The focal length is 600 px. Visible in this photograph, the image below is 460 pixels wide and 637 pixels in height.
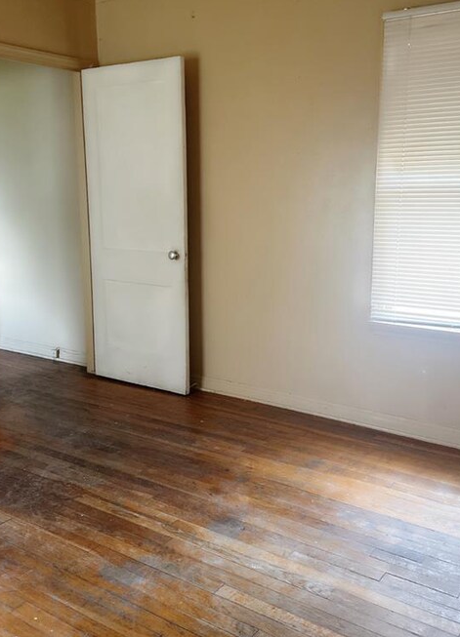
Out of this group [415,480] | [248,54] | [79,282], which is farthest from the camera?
[79,282]

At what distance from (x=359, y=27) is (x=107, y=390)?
8.99 feet

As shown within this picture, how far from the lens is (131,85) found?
3791mm

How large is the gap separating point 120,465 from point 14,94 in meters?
3.26

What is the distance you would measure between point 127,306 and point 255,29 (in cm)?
195

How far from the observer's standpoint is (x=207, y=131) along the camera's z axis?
377 cm

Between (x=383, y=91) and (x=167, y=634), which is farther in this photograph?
(x=383, y=91)

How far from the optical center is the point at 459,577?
2136 millimetres

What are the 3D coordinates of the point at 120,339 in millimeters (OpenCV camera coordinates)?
(-773, 151, 4247)

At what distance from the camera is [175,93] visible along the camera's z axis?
362cm

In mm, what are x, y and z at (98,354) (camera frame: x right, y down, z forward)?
(-964, 263, 4397)

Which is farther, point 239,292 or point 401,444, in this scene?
point 239,292

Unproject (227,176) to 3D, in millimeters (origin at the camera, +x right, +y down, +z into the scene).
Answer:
(-18, -895, 3735)

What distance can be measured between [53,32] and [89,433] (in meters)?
2.56

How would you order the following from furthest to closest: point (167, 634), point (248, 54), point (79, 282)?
point (79, 282), point (248, 54), point (167, 634)

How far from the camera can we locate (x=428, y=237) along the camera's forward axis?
306 cm

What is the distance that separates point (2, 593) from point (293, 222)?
2.38 metres

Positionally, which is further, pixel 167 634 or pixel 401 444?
pixel 401 444

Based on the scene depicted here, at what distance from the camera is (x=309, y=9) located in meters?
3.25

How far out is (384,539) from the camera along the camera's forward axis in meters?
2.37

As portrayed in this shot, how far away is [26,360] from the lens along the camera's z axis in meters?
4.91

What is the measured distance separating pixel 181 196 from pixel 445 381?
1902 millimetres

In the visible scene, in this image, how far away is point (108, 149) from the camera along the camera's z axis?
3.99 m
